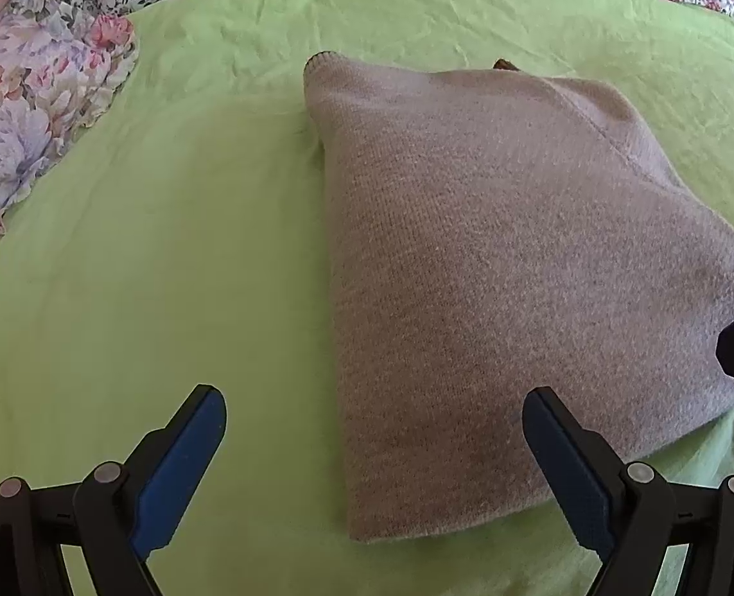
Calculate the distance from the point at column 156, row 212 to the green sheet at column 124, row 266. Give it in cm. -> The 3D distance between the point at column 156, row 212 and the green sheet at column 124, row 266 comes to 5.1 cm.
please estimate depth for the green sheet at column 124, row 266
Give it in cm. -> Along the camera's viewing axis, the green sheet at column 124, row 266 is 23.9 cm out.
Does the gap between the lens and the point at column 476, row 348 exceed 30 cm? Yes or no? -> No.
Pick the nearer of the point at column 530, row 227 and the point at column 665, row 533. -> The nearer to the camera, of the point at column 530, row 227 and the point at column 665, row 533, is the point at column 665, row 533.
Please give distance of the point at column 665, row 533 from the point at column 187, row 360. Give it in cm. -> The distance of the point at column 665, row 533 from the point at column 187, row 360 is about 20.9 cm.
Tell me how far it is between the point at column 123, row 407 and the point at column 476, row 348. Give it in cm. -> The 3D distance between the point at column 123, row 407 and the point at column 476, row 348 comes to 18.2 cm.
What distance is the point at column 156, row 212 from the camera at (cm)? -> The distance from the camera to the point at column 156, row 212 is 26.6 cm.
